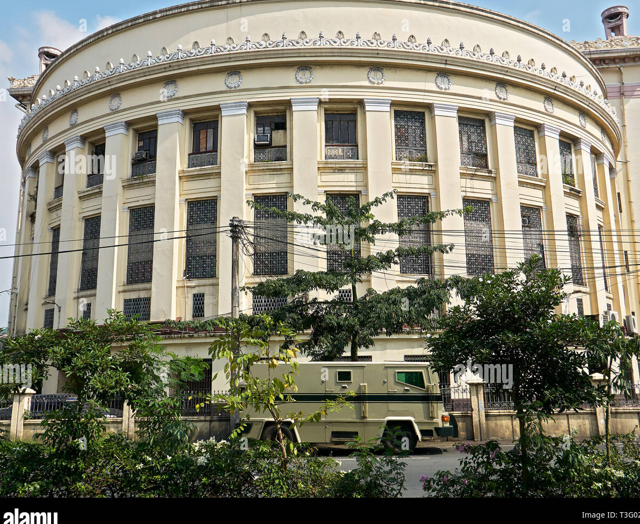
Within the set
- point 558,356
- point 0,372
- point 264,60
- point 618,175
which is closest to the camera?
point 558,356

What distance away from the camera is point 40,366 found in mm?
7121

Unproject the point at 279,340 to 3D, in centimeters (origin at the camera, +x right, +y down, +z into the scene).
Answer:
(-154, 300, 2137)

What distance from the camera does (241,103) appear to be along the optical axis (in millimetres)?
23620

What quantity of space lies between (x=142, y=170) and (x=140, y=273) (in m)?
4.80

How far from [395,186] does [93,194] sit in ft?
46.0

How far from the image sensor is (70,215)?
2658 cm

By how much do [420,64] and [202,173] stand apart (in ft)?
33.8

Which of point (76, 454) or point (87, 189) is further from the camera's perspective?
point (87, 189)

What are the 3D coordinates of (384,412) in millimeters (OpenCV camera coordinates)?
(1680, 3948, 14693)

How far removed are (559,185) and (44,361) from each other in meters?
24.0

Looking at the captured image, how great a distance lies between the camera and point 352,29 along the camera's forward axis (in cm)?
2408

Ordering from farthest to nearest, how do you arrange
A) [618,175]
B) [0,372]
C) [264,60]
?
[618,175] → [264,60] → [0,372]

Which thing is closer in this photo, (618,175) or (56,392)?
(56,392)

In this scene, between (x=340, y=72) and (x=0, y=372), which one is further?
(x=340, y=72)

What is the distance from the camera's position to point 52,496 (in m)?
6.55

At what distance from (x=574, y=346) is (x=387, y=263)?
397 inches

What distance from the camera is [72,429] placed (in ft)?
22.0

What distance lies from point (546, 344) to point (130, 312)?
823 inches

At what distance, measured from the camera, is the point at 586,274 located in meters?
26.4

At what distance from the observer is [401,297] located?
16.3 metres

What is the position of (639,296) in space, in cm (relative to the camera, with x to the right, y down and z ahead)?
(1855, 203, 3245)

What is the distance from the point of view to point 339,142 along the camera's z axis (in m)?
24.0
